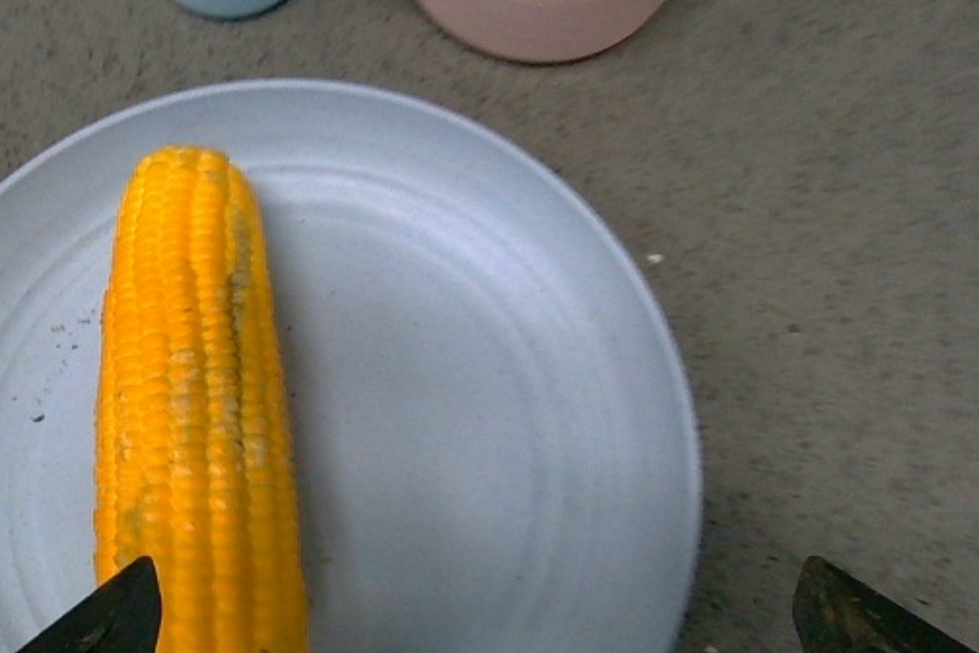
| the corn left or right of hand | Left. |
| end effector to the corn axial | 0.073 meters. |
